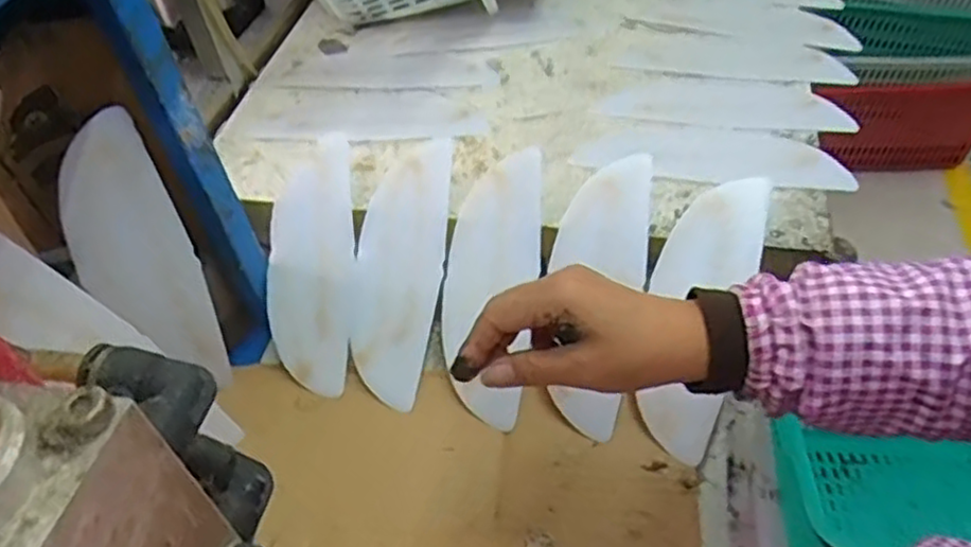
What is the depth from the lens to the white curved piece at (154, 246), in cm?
52.0
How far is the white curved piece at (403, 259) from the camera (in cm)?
59.3
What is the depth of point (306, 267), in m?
0.600
